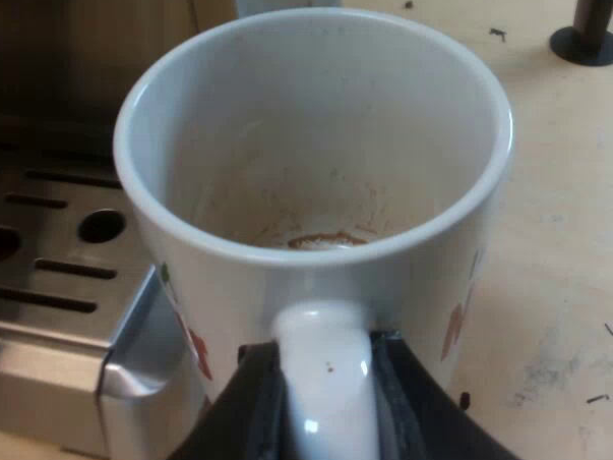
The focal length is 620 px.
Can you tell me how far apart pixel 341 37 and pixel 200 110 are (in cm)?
3.9

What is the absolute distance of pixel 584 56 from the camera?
423 mm

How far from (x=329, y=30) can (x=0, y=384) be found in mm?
173

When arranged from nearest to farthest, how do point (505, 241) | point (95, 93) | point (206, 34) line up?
point (206, 34), point (95, 93), point (505, 241)

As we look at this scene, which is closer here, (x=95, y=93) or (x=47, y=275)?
(x=47, y=275)

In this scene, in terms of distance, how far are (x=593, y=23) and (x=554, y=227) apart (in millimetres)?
177

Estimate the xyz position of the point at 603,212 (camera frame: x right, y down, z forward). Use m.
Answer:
(0.157, -0.009, 0.327)

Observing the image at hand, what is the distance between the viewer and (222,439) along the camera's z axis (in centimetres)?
7.7

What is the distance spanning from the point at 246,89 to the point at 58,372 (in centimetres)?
12.4

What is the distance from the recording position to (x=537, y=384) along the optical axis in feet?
0.857

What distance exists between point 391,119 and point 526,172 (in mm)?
213

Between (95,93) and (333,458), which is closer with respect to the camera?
(333,458)

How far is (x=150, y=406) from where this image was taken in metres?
0.217

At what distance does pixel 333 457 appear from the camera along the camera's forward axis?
0.089 metres

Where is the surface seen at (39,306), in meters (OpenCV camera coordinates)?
(-0.098, 0.028, 0.232)

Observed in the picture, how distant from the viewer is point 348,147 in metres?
0.174

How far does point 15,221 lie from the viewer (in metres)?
0.264

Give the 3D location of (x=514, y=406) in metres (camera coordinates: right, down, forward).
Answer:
(0.086, 0.073, 0.255)

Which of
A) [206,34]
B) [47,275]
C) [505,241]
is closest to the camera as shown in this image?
[206,34]

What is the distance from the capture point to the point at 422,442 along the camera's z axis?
74mm

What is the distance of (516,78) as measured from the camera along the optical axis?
1.358ft

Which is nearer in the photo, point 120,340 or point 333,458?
point 333,458

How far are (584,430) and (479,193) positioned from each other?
17.5cm
